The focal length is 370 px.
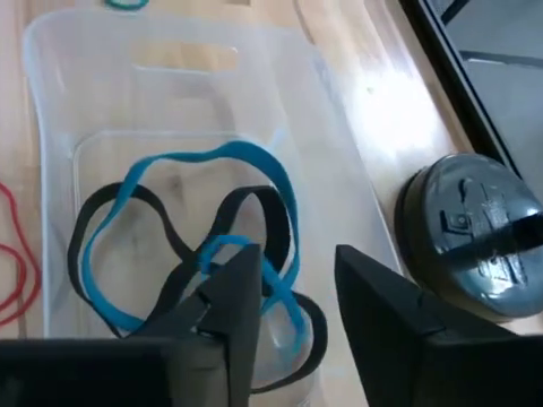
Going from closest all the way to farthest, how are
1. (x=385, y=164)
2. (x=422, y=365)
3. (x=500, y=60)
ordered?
(x=422, y=365), (x=385, y=164), (x=500, y=60)

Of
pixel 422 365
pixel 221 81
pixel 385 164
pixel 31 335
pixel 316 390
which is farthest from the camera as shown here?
pixel 385 164

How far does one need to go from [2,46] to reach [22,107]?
0.149 feet

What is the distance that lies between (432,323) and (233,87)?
0.788 ft

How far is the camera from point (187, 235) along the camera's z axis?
0.212 m

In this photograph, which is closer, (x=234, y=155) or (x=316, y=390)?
(x=316, y=390)

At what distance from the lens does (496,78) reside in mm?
2077

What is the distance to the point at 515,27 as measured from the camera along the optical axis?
7.637 feet

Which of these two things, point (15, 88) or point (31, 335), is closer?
point (31, 335)

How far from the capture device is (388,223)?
27.0cm

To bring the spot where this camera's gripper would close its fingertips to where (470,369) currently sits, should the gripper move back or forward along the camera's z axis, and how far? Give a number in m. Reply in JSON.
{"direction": "back", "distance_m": 0.059}

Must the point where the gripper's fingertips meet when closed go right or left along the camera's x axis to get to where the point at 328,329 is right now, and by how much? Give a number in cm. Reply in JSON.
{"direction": "right", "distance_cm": 2.3}

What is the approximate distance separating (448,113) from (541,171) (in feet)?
6.371

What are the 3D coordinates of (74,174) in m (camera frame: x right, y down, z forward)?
(-0.110, -0.016, 0.206)

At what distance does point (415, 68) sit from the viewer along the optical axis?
362 millimetres

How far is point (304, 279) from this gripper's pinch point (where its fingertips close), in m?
0.123

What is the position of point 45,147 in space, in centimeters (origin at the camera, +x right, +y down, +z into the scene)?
(-12.7, -3.1, 20.5)

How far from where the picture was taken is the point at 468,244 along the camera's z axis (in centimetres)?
24.8

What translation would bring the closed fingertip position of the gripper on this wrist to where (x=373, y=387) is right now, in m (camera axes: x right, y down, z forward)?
(0.012, 0.022, -0.029)

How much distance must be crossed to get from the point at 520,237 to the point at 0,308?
0.321m

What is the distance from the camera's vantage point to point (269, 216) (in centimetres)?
21.3

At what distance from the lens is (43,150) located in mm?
203

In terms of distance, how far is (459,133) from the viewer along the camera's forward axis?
1.127ft

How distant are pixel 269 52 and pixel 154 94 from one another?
107mm

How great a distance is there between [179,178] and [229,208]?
0.047 metres

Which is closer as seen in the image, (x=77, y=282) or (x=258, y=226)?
(x=77, y=282)

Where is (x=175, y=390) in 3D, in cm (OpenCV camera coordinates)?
(-0.9, 1.8, 3.5)
